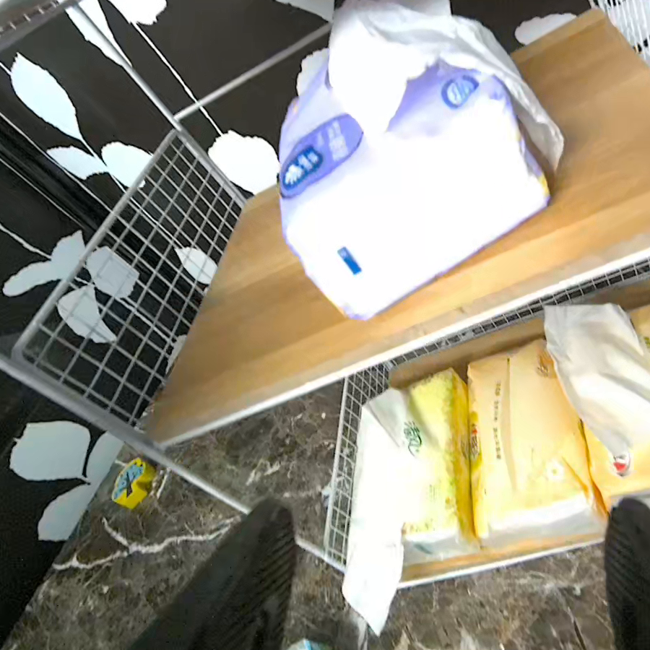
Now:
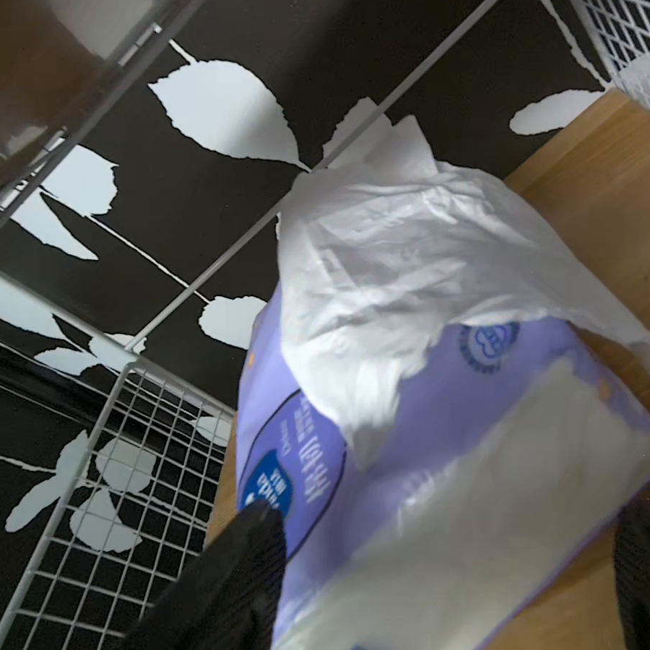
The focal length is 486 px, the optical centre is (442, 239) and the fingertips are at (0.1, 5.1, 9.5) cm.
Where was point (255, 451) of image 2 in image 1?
[297, 148]
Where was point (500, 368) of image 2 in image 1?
[461, 106]
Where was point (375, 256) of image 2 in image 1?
[402, 37]
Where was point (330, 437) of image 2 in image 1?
[352, 131]
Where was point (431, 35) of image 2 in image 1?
out of view
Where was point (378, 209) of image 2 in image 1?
[408, 19]
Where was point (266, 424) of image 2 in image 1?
[305, 136]
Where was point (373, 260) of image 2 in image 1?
[400, 38]
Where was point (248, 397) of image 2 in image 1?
[290, 129]
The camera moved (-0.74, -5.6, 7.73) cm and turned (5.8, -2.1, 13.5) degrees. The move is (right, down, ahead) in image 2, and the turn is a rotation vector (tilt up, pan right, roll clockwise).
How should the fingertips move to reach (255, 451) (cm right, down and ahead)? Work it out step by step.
In image 1: (297, 148)
Lens distortion: small, but non-square pixels can throw off triangulation
Depth ≈ 12.9 cm
Right of the camera ≈ -5.0 cm
Down from the camera ≈ 5.2 cm
Offset = (right, down, depth) - fingertips = (-5.0, 5.2, 12.9) - (0.1, 5.1, 9.5) = (-5.1, 0.1, 3.4) cm
If I closed now, would that point be between the fingertips? no
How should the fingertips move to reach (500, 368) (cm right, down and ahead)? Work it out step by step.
In image 1: (461, 106)
Lens distortion: small, but non-square pixels can throw off triangulation
Depth ≈ 11.5 cm
Right of the camera ≈ 1.4 cm
Down from the camera ≈ 2.8 cm
Offset = (right, down, depth) - fingertips = (1.4, 2.8, 11.5) - (0.1, 5.1, 9.5) = (1.3, -2.3, 2.0) cm
If I closed now, would that point be between the fingertips? no
